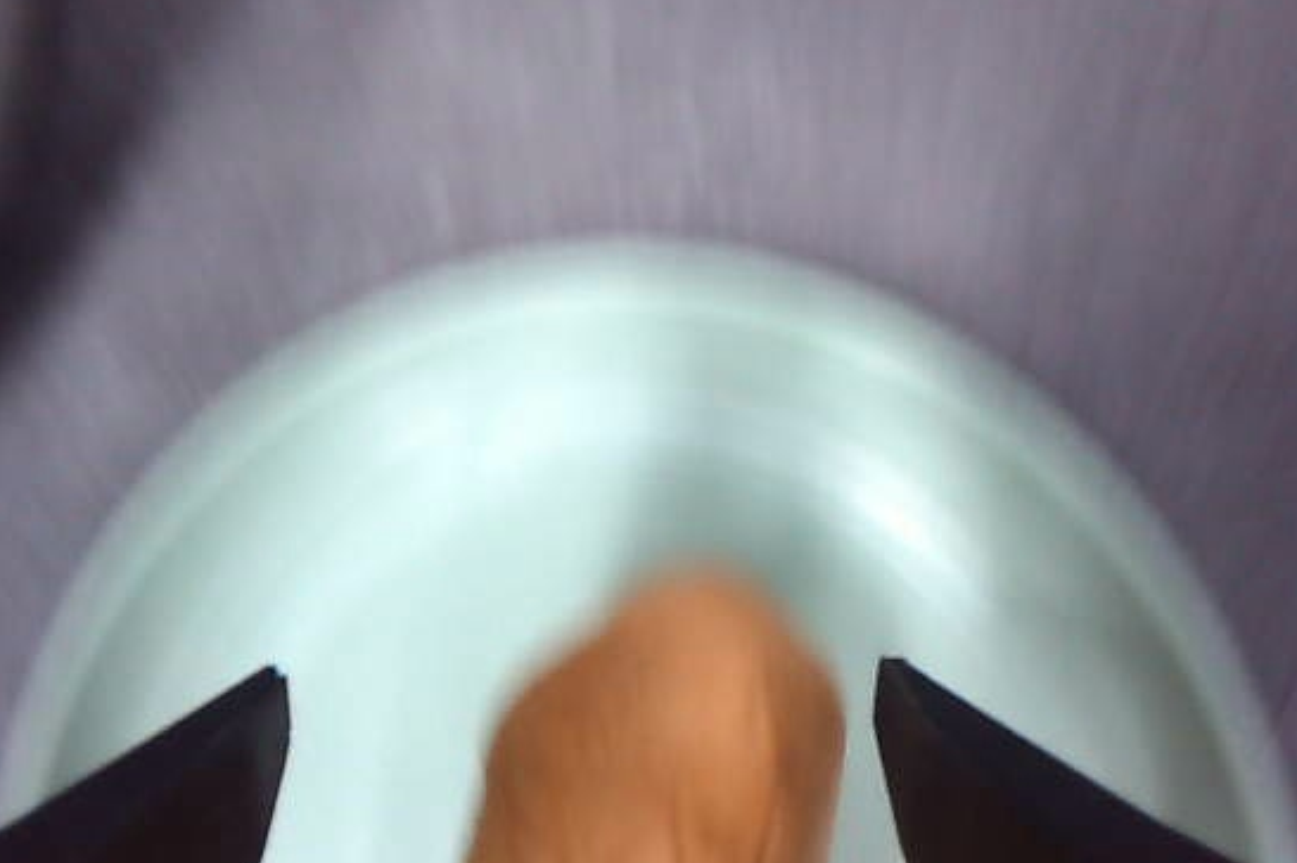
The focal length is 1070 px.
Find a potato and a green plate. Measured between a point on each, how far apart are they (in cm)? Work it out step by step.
Potato: at (660, 802), depth ≈ 13.1 cm
Green plate: at (278, 567), depth ≈ 19.9 cm
Offset in the image plane ≈ 6.9 cm
Depth offset = 19.9 - 13.1 = 6.8 cm
Distance = √(offset in the image plane² + depth offset²) = √(6.9² + 6.8²) = 9.7 cm
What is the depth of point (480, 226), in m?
0.22
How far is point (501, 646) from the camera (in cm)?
19.4
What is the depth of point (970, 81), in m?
0.21
